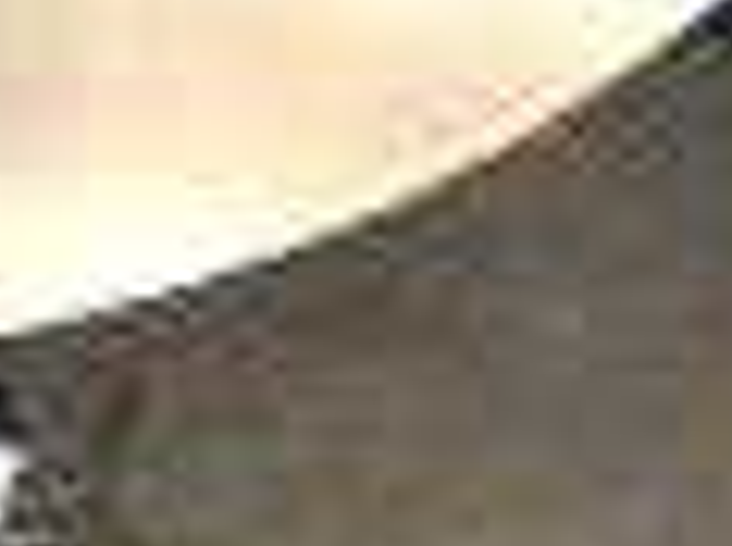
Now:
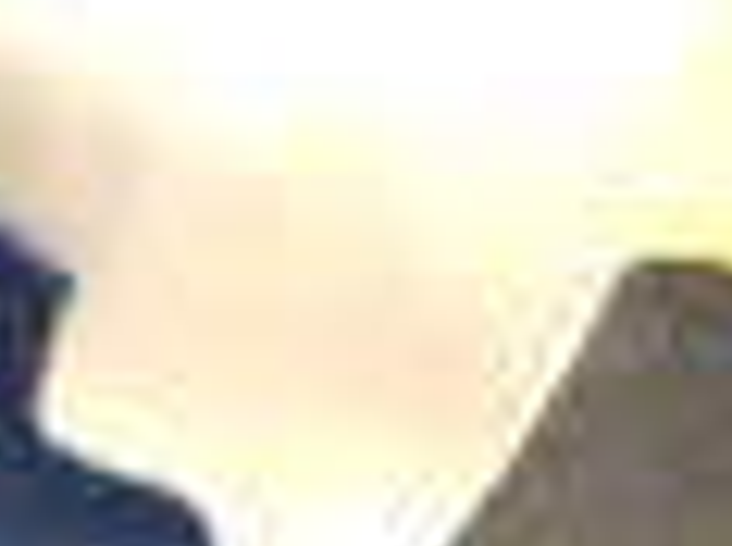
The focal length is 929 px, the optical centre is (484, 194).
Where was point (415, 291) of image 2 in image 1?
out of view
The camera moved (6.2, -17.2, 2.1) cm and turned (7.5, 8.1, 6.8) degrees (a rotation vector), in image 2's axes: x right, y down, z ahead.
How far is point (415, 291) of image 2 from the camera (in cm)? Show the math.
Match in image 1: out of view, so can't triangulate
Depth ≈ 28.3 cm
